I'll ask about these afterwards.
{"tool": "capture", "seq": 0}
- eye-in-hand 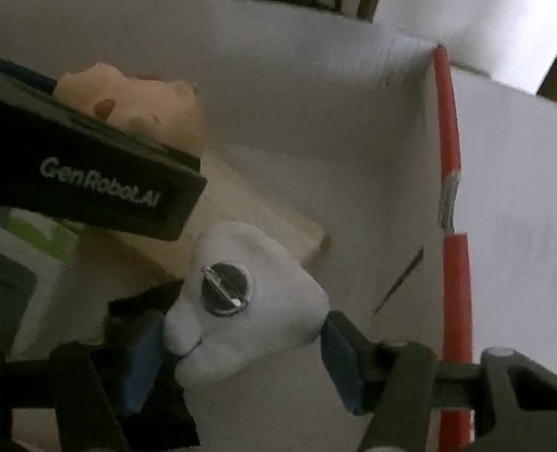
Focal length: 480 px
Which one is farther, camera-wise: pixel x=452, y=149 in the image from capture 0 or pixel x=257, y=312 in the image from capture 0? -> Pixel x=452, y=149 in the image from capture 0
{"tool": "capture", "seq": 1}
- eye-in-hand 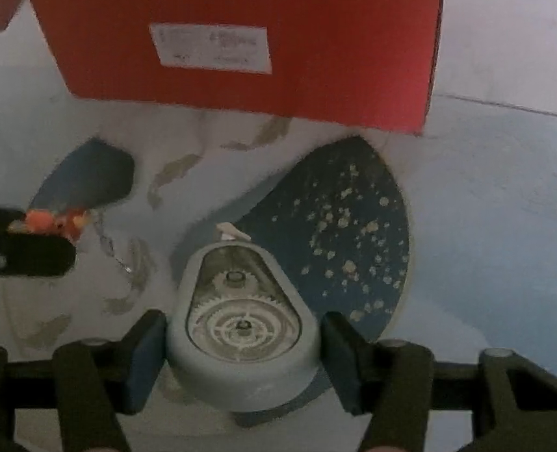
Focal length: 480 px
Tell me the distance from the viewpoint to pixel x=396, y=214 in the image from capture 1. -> 27.0 cm
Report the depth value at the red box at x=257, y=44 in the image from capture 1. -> 27.9 cm
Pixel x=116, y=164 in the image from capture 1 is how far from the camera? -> 31.4 cm
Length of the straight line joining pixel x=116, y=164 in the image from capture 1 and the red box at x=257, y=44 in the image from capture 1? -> 12.4 cm
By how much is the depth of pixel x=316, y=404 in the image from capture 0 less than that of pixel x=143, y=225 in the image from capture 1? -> 5.4 cm
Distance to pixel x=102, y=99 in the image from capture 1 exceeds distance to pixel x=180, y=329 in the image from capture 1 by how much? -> 23.3 cm
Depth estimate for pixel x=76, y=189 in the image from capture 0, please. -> 9.1 cm
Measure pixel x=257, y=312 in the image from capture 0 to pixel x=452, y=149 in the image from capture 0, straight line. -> 10.4 cm
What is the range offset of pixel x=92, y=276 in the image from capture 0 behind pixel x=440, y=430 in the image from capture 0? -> 11.2 cm
